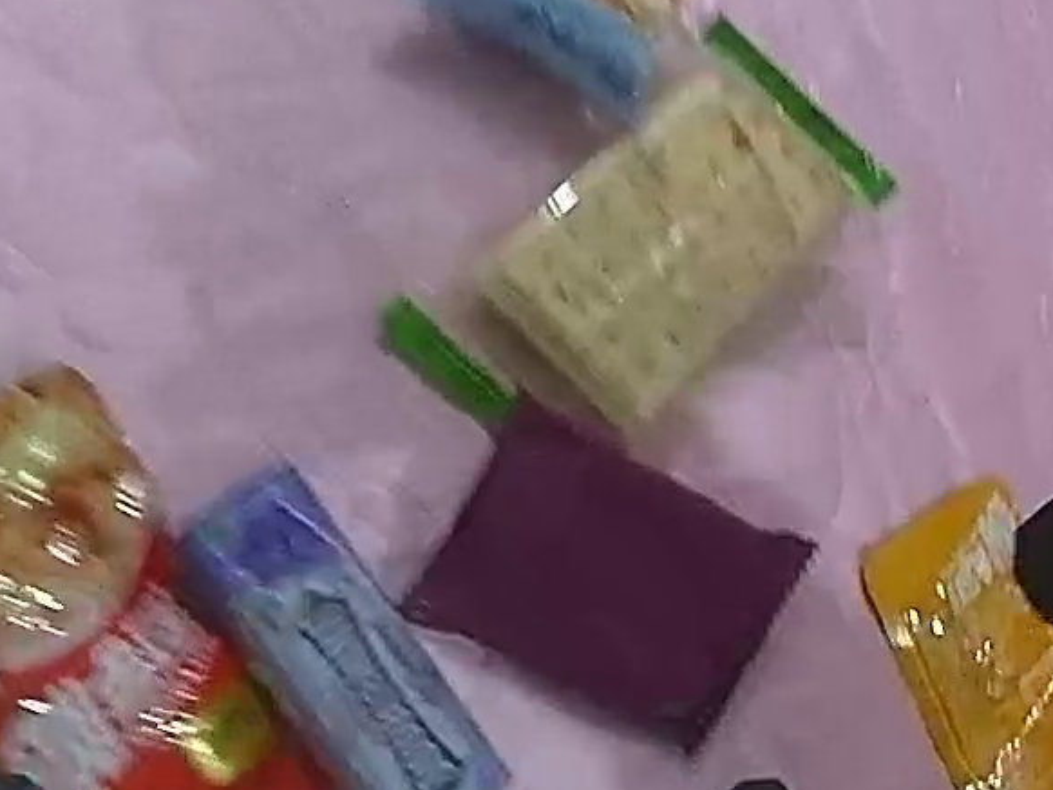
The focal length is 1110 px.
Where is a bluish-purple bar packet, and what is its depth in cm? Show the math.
Location: (342, 658)
Endpoints: (281, 710), (404, 621)
Size in pixels = √((404 - 281)² + (710 - 621)²) = 152 px
True size ≈ 2.7 cm
Distance from the camera = focal length · true size / size in pixels = 1110 · 2.7 / 152 = 19.7 cm
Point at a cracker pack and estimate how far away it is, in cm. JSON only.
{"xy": [659, 250], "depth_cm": 23.7}
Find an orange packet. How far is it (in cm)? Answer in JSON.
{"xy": [1012, 686], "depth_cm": 23.7}
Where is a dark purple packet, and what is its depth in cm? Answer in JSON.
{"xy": [605, 575], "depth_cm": 21.3}
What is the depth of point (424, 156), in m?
0.240
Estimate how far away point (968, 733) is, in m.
0.233
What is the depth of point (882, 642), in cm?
23.4
